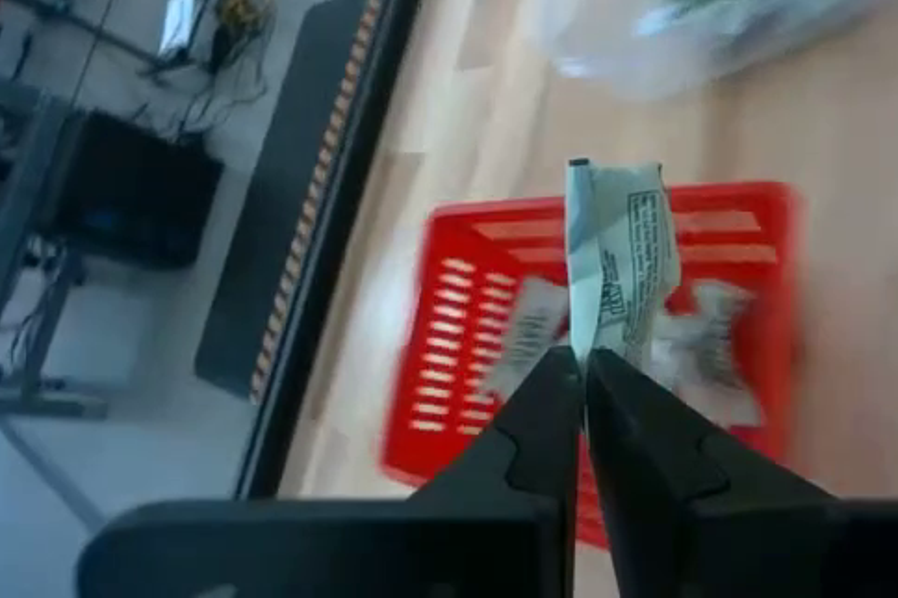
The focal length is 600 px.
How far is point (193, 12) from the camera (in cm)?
262.3
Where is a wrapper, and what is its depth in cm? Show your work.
Position in the image: (616, 251)
Endpoints: (566, 262), (678, 262)
Apparent size = 678 - 566 = 112 px
Real size ≈ 2.3 cm
Distance from the camera = focal length * real size / apparent size = 600 * 2.3 / 112 = 12.3 cm
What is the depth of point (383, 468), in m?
0.234
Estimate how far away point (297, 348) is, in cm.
36.3
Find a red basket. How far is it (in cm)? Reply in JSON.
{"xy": [459, 327], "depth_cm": 26.5}
